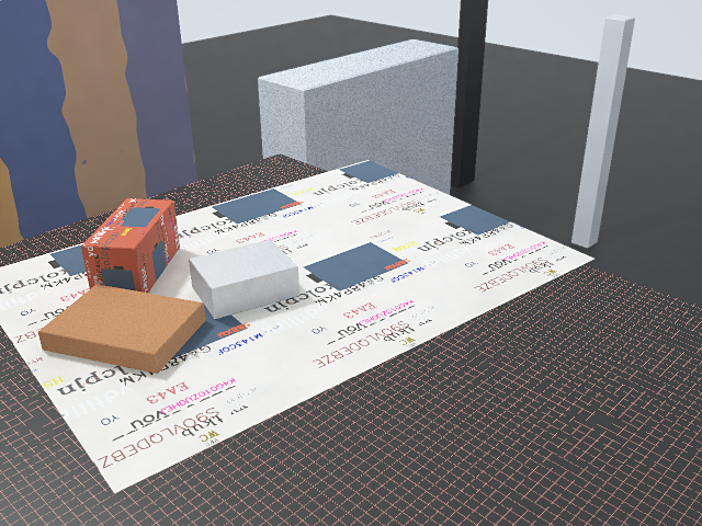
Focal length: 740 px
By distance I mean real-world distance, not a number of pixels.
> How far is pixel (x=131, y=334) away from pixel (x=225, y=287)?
3.7 inches.
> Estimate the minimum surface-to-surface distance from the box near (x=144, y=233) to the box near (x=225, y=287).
1.5 inches.
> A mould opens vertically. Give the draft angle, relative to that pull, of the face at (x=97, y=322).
90°.
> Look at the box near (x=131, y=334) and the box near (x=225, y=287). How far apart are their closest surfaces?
0.3 inches.
